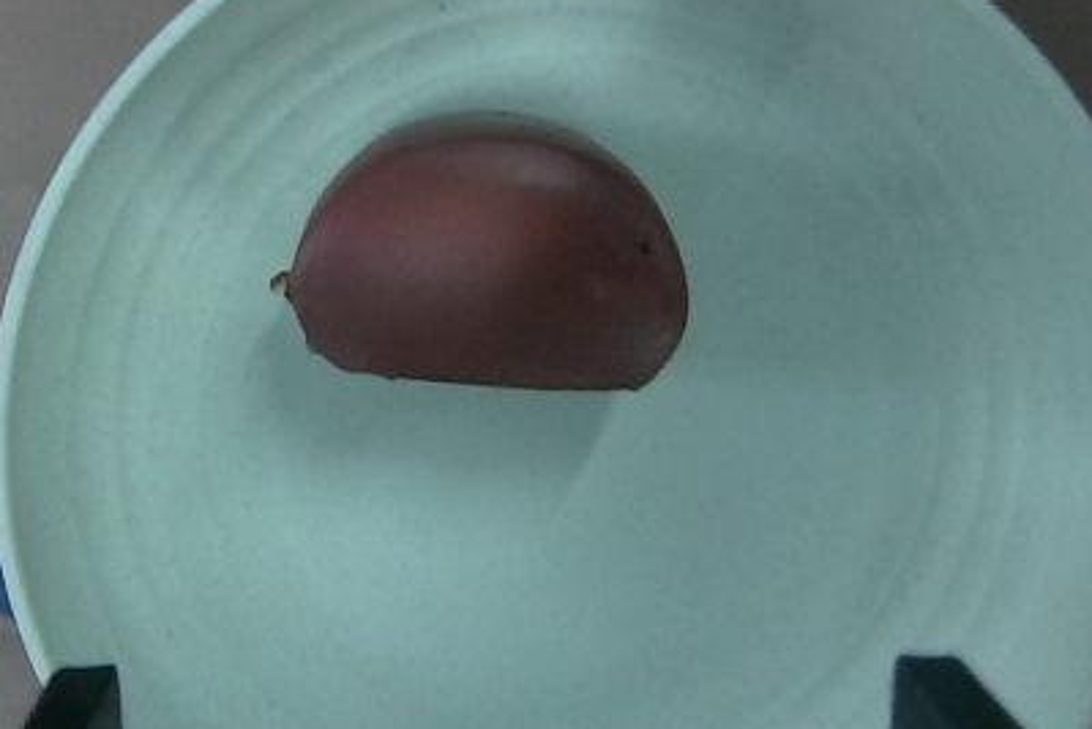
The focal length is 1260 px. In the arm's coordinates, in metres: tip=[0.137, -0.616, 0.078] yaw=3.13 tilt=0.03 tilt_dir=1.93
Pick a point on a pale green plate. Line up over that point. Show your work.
Pale green plate: at (438, 637)
Where the gripper would land: (463, 496)
Gap right in the picture ≈ -0.005 m
Gap up in the picture ≈ -0.028 m
Picture right, in the arm's axes = (cos(yaw), sin(yaw)) = (cos(3.13), sin(3.13)) = (-1.000, 0.012)
Picture up, in the arm's axes = (-sin(yaw), cos(yaw)) = (-0.012, -1.000)
Move = gap right × picture right + gap up × picture up = -0.005 × (-1.000, 0.012) + (-0.028) × (-0.012, -1.000) = (0.005, 0.028) m
Goal = tip + move = (0.137, -0.616) + (0.005, 0.028) = (0.142, -0.588) m
Length of the move = √(0.005² + 0.028²) = 0.028 m
Lined up to begin with (within 0.02 m)? 0.028 ≥ 0.02, so no
